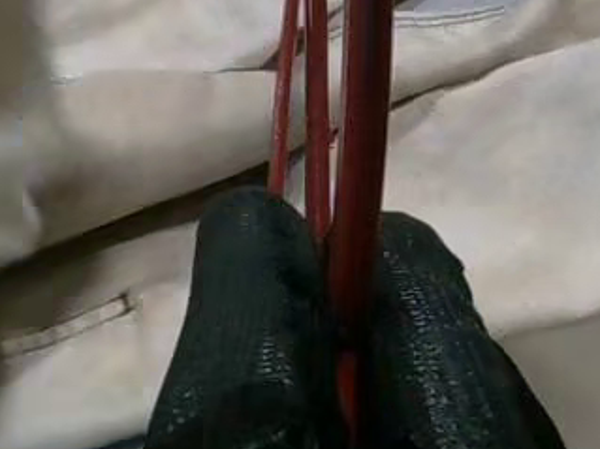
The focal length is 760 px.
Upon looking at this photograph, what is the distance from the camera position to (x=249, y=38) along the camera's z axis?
1.075 feet

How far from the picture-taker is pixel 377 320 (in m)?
0.072

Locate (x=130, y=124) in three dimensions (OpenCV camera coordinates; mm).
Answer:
(-52, -30, 229)

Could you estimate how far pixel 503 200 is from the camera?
7.88 inches

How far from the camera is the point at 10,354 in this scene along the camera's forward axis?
0.202m

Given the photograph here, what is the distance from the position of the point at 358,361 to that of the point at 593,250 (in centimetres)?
13.5

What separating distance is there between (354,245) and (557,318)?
12.9 cm

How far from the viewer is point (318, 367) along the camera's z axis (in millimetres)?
65

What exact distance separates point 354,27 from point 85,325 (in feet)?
0.534

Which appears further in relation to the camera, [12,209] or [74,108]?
[74,108]

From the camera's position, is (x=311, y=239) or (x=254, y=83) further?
(x=254, y=83)

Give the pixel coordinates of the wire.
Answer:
(356, 8)

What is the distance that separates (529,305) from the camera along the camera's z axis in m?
0.188

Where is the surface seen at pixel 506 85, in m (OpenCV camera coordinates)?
(0.066, -0.045, 0.247)

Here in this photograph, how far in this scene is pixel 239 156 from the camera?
0.778 feet

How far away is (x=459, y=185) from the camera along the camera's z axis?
206 mm

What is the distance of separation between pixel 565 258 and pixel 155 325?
106 millimetres

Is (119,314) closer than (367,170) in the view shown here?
No
